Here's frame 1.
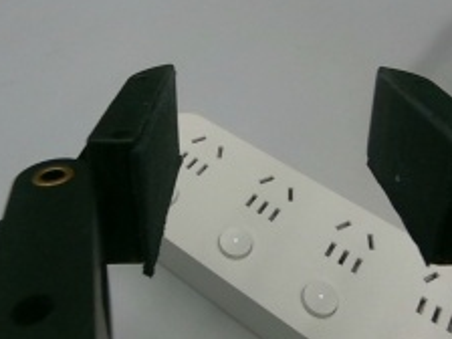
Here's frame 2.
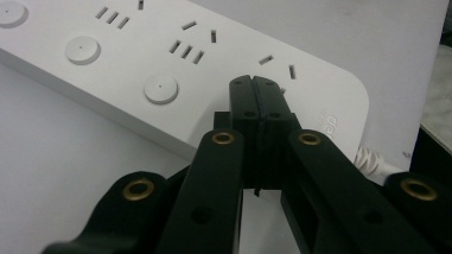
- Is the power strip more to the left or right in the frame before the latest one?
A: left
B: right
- B
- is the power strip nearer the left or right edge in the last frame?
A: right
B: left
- B
